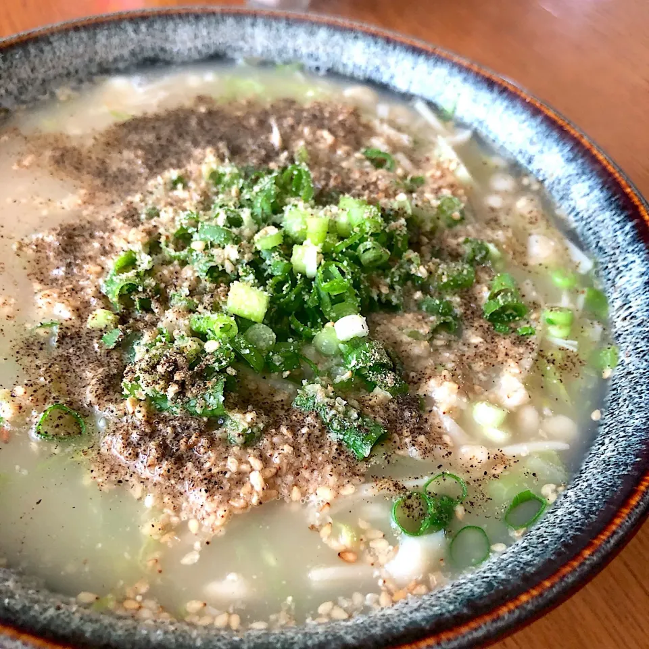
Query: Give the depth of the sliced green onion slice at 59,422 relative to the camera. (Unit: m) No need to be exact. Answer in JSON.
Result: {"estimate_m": 0.21}
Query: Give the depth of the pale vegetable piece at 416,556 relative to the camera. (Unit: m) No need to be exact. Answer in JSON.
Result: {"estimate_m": 0.20}
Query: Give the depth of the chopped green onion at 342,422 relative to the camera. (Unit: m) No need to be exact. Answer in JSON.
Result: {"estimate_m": 0.21}
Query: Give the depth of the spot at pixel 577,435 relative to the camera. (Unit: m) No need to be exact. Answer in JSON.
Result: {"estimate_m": 0.22}
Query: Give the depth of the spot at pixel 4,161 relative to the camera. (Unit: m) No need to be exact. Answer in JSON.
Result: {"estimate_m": 0.26}
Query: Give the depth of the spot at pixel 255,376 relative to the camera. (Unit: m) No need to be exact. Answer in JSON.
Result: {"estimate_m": 0.22}
